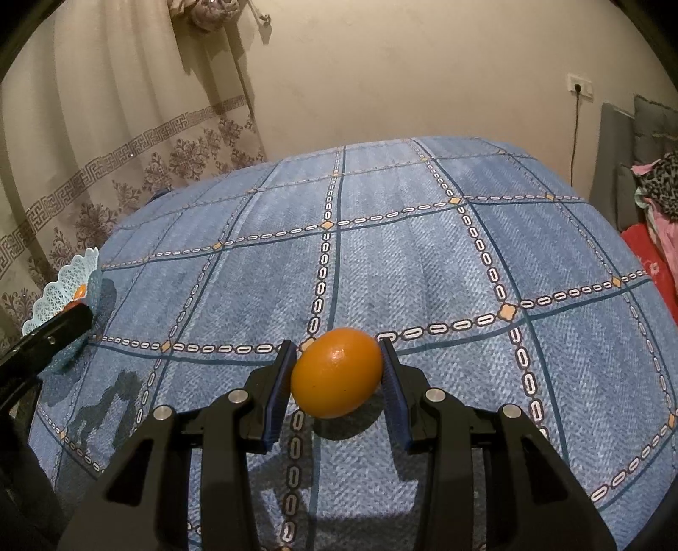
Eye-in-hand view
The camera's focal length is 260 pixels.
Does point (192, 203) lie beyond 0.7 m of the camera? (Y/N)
N

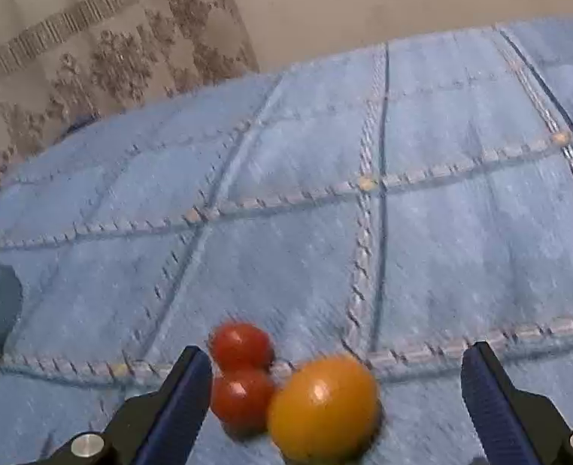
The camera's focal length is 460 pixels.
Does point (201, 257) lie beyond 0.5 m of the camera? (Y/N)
N

